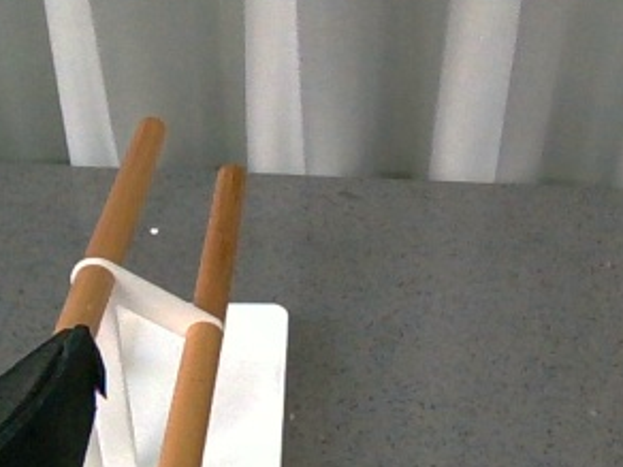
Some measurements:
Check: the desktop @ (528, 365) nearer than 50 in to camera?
Yes.
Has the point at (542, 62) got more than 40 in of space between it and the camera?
No.
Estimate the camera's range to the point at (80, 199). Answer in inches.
25.2 in.
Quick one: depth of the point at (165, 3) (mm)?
618 mm.
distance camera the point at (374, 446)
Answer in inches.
17.5 in.
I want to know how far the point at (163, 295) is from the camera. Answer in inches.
13.5 in.
